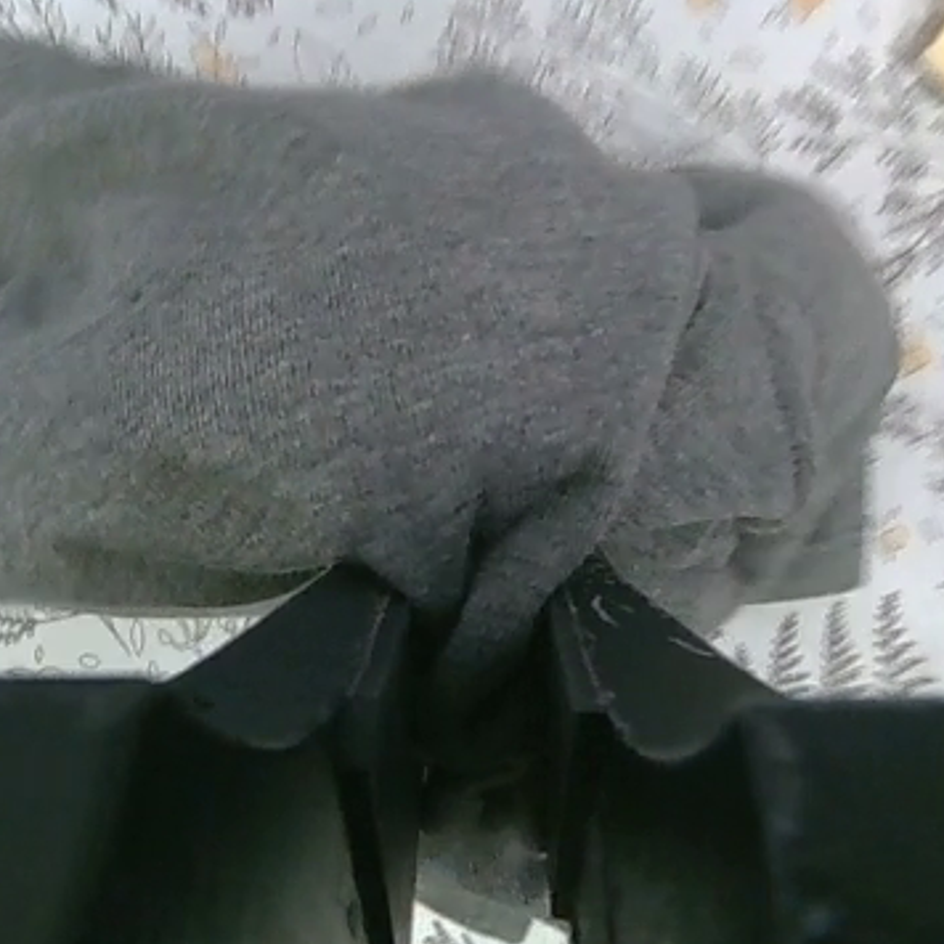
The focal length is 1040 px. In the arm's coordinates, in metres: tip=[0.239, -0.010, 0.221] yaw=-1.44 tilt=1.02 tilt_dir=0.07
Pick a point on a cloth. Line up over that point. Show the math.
Cloth: pixel (330, 359)
Going straight down, the gripper lands at: (481, 517)
Offset right in the image ≈ -0.020 m
Offset up in the image ≈ 0.015 m
Image right, in the arm's axes = (cos(yaw), sin(yaw)) = (cos(-1.44), sin(-1.44)) = (0.130, -0.991)
Image up, in the arm's axes = (-sin(yaw), cos(yaw)) = (0.991, 0.130)
Move = offset right × image right + offset up × image up = -0.020 × (0.130, -0.991) + 0.015 × (0.991, 0.130) = (0.012, 0.022) m
Target = tip + move = (0.239, -0.010) + (0.012, 0.022) = (0.251, 0.012) m
Length of the move = √(0.012² + 0.022²) = 0.025 m
Lined up before moving (within 0.02 m)? 0.025 ≥ 0.02, so no
